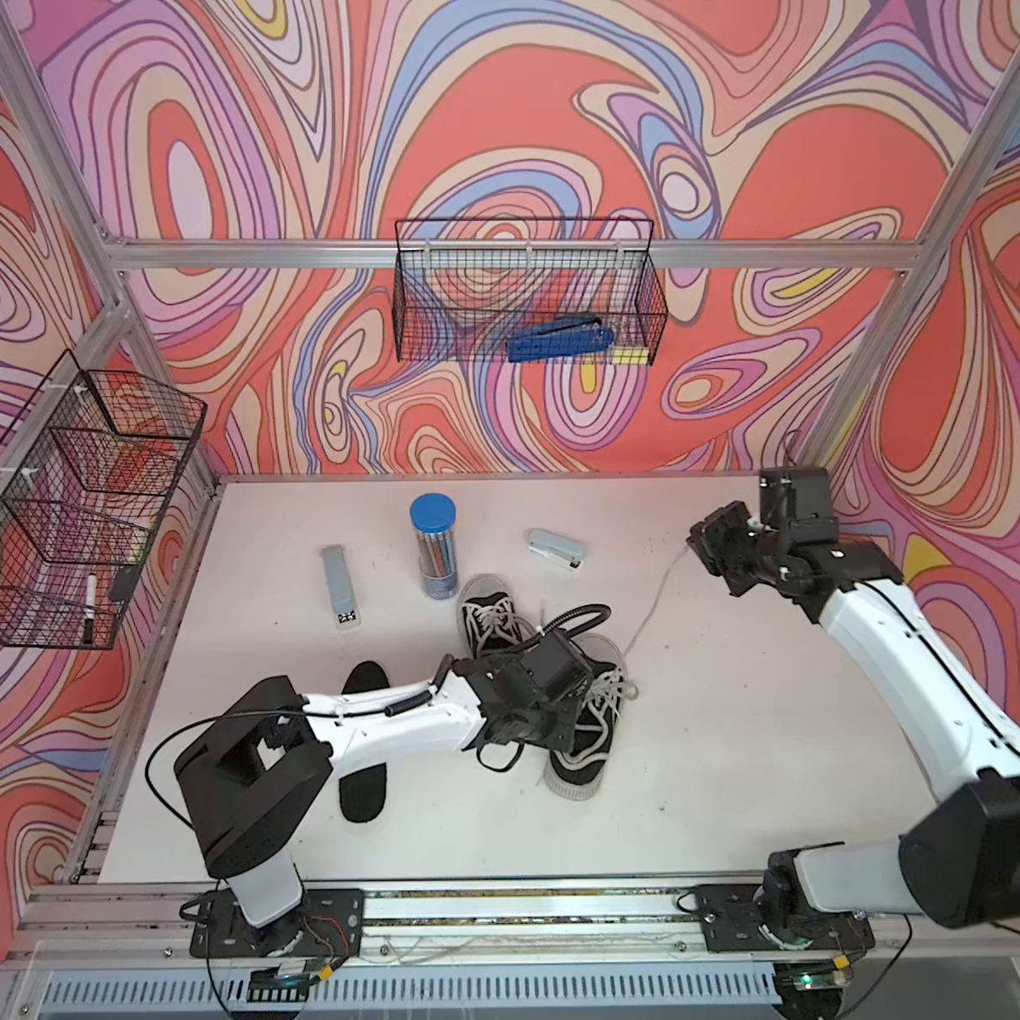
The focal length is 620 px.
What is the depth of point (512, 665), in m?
0.672
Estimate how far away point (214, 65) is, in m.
0.756
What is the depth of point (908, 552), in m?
0.974
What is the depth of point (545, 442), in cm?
121.4
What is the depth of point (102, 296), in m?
0.926
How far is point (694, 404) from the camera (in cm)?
115.6
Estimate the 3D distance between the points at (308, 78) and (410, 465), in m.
0.640
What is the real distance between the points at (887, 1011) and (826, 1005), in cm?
6.7
